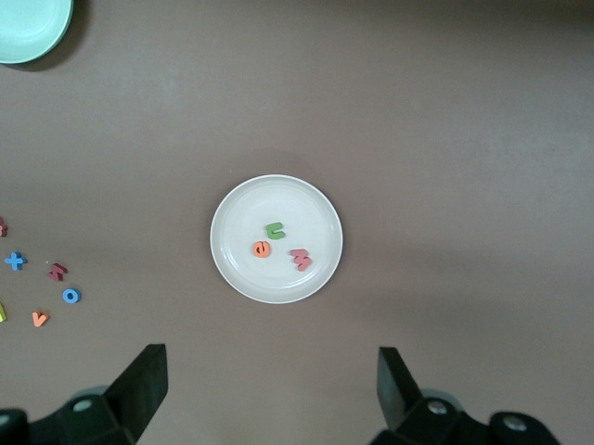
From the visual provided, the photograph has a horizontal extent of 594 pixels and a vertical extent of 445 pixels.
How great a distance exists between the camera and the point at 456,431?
0.096 m

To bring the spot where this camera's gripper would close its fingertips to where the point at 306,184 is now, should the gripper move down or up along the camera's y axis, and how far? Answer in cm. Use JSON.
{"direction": "up", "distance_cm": 11.8}

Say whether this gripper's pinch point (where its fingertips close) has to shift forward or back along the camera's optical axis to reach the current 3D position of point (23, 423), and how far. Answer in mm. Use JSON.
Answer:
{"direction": "back", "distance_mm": 61}

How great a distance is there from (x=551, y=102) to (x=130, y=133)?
62.4cm

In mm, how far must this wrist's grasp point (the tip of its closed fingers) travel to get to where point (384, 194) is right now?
419

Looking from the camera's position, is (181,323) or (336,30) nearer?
(336,30)

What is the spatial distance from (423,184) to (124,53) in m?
0.485

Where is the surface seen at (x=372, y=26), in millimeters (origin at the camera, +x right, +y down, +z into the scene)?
(104, -281, 506)

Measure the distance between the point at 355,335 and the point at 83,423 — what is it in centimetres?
52.4

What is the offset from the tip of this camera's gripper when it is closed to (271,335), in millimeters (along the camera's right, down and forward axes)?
(-35, 124, 427)

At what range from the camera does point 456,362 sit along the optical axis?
58.4cm

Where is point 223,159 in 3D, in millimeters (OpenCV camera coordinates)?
(-116, -97, 546)

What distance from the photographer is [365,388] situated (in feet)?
1.966

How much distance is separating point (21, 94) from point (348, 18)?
503 millimetres

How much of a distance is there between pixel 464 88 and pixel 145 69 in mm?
468

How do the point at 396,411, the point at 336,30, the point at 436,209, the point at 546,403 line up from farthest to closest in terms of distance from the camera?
the point at 546,403, the point at 436,209, the point at 336,30, the point at 396,411

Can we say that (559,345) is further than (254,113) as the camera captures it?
Yes

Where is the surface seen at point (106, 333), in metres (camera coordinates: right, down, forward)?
(-0.327, 0.186, 0.604)

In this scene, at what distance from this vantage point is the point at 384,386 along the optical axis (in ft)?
0.447

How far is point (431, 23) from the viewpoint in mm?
502

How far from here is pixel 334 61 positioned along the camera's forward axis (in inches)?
20.29

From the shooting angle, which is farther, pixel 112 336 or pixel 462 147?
pixel 112 336

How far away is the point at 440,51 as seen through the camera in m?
0.507

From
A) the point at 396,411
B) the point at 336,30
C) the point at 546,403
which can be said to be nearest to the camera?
the point at 396,411

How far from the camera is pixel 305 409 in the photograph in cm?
61.1

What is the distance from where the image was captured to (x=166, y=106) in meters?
0.535

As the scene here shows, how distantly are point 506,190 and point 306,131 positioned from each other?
31.3cm
